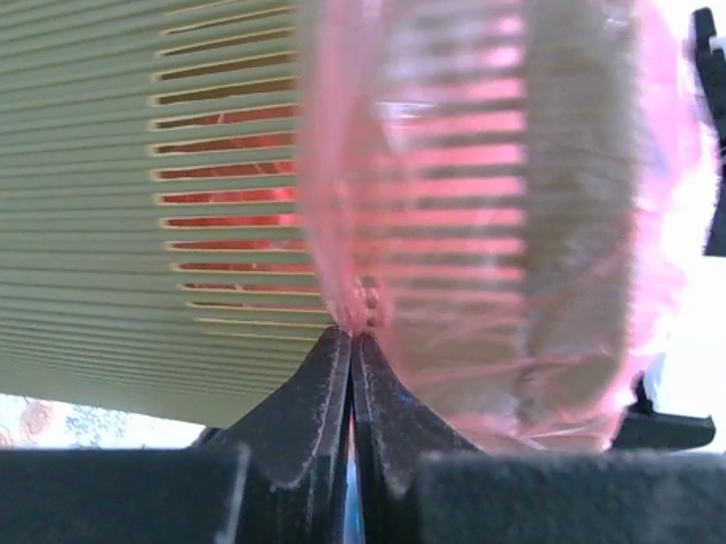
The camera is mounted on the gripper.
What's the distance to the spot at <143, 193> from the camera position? It's roughly 0.153 m from the lens.
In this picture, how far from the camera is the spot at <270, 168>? Maybe 0.142 m.
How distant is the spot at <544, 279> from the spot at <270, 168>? ~0.066 m
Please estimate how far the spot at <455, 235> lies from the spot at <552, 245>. My estimate is 0.019 m.
